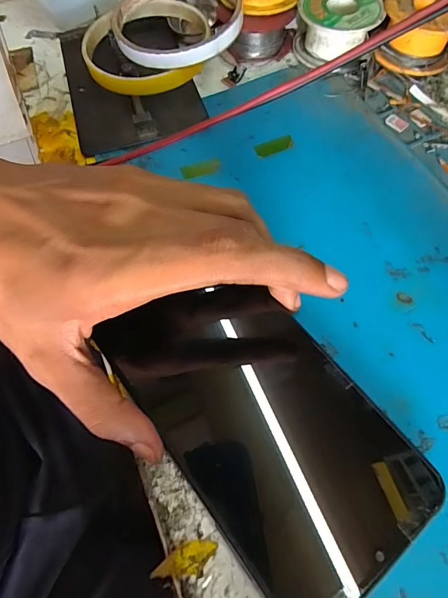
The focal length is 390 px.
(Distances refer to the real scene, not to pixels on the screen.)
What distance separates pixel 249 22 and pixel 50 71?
0.456 ft

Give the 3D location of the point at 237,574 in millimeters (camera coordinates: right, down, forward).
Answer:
(4, 95, 152)

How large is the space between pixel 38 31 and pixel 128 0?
0.084 metres

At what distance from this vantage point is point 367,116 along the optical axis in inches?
9.11

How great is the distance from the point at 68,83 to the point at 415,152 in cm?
22.5

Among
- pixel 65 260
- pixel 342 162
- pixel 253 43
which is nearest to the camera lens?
pixel 65 260

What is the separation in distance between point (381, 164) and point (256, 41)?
0.379ft

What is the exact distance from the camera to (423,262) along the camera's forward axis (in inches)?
7.75

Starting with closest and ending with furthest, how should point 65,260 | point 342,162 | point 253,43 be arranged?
point 65,260 → point 342,162 → point 253,43

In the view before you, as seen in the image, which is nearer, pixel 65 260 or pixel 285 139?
pixel 65 260

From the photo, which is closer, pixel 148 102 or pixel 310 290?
pixel 310 290

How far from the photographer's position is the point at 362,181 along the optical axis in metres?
0.213

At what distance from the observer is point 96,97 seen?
0.234m

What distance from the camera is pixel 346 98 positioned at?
23.7cm

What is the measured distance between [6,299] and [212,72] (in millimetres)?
203

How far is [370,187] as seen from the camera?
21.1 cm

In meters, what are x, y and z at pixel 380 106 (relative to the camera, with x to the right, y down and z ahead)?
(0.097, -0.123, 0.235)

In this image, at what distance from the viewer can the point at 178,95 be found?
231mm

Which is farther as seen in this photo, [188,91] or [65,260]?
[188,91]

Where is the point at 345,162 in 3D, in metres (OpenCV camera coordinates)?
(0.069, -0.080, 0.217)

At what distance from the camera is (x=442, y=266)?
0.196 metres

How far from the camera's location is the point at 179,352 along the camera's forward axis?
214 millimetres

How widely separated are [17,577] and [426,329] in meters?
0.384
